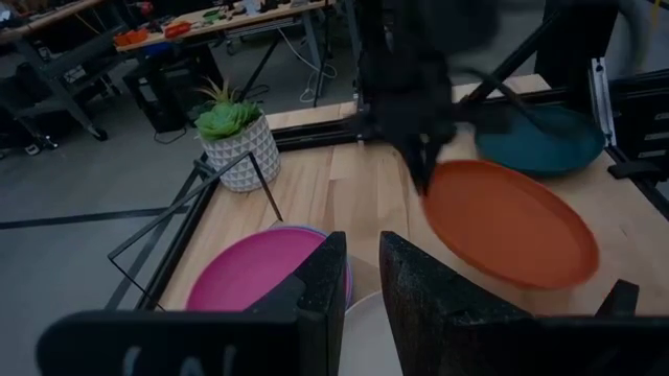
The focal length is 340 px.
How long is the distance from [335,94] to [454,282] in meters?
2.978

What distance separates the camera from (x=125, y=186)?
8.534 ft

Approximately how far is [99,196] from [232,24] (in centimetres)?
169.0

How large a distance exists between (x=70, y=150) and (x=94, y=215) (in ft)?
4.657

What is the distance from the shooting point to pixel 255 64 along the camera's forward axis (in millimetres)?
3899

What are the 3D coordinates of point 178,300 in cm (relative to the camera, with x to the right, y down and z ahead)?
(-24.3, 16.6, 51.4)

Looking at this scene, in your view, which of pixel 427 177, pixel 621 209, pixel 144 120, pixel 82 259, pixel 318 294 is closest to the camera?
pixel 318 294

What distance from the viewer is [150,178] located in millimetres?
2621

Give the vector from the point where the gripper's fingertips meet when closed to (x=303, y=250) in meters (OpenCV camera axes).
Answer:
(-0.053, 0.055, 0.319)

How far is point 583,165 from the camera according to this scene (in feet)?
1.724

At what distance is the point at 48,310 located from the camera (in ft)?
5.869

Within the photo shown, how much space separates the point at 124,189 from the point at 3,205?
3.782 ft

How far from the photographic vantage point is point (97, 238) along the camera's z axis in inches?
85.70

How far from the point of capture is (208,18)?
9.608 ft

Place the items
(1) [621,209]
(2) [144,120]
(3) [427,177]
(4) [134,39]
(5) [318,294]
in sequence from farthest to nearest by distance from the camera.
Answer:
1. (2) [144,120]
2. (4) [134,39]
3. (1) [621,209]
4. (3) [427,177]
5. (5) [318,294]

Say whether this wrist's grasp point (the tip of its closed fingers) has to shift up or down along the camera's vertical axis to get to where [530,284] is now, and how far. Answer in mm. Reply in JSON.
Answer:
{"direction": "down", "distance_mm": 73}

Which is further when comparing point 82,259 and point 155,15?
point 155,15

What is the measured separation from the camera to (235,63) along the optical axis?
13.337 ft

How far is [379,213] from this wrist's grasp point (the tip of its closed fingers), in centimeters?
46.5

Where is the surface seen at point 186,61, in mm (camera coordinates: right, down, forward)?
(-1245, -1080, 2778)

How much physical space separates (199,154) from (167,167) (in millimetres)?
260

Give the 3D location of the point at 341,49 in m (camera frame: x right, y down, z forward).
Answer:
(0.044, -1.547, 3.675)

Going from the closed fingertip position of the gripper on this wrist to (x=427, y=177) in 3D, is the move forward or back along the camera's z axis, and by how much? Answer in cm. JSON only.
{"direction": "forward", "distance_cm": 28.5}

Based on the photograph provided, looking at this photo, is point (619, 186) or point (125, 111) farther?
point (125, 111)

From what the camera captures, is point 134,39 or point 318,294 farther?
point 134,39

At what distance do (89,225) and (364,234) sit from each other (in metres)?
2.504

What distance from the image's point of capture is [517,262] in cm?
36.4
